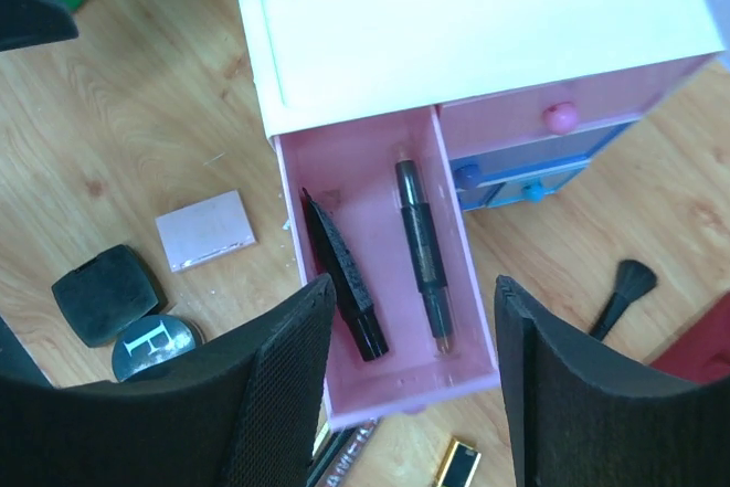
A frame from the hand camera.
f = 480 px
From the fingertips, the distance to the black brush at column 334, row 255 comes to 10.9 cm.
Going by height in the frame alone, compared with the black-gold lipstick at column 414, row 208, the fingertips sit lower.
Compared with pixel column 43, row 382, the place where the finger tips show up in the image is higher.
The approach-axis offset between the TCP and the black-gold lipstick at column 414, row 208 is 9.9 cm.
